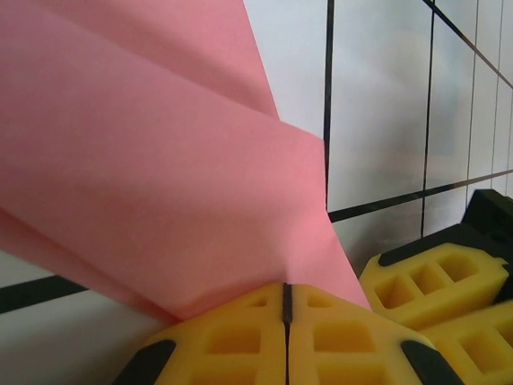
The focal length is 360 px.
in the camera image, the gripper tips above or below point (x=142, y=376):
Above.
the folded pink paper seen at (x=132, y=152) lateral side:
Left.
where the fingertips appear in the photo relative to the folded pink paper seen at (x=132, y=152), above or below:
Below.
